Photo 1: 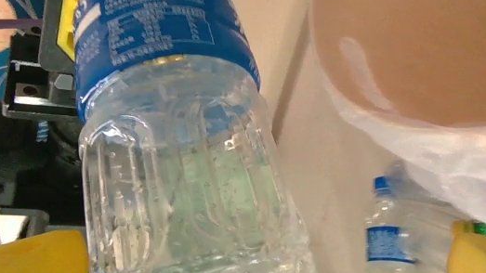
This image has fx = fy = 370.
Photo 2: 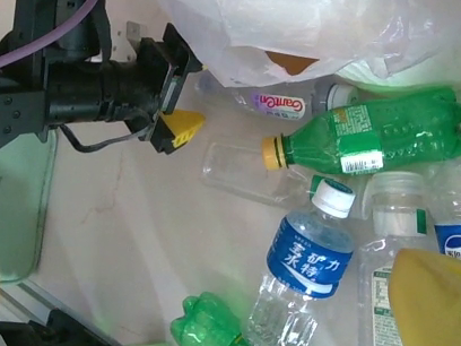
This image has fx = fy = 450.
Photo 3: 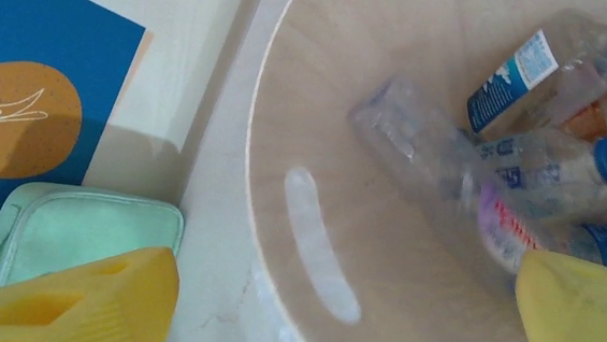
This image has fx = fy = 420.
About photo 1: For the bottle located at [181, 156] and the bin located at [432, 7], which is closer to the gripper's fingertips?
bottle

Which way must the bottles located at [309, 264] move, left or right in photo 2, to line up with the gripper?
left

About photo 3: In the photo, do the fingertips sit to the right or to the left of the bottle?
left

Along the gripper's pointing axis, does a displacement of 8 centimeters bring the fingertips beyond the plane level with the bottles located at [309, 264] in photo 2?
No

